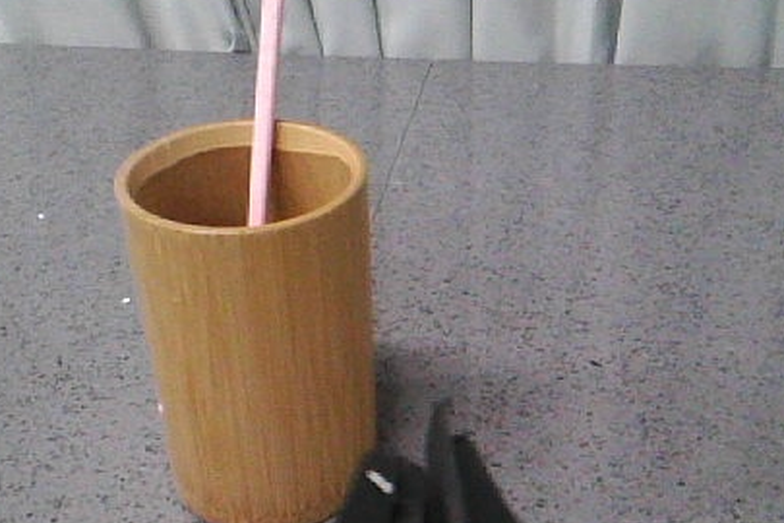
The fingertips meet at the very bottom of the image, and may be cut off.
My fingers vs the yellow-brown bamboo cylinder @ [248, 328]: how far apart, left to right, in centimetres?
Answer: left: 5.2 cm
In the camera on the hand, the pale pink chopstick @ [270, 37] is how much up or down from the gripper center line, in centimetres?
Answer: up: 2.7 cm
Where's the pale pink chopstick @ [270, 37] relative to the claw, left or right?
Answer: left
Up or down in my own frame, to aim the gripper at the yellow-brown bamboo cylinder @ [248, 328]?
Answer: down
